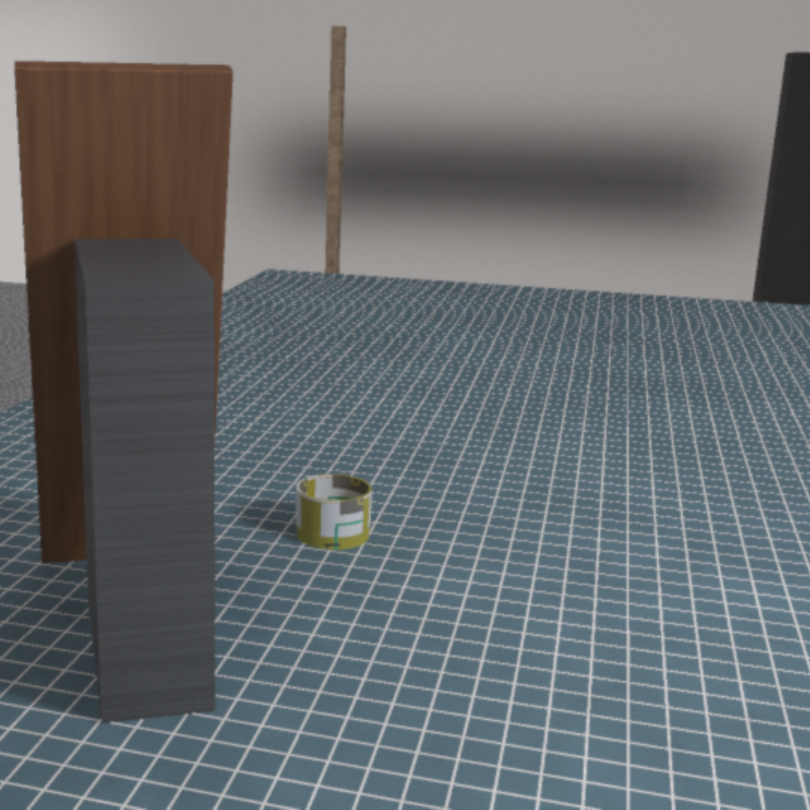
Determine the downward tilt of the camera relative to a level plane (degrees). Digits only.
17
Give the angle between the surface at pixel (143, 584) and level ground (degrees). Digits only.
90
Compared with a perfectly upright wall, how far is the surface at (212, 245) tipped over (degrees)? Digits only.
16
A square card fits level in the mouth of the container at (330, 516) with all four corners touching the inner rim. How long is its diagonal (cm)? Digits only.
4
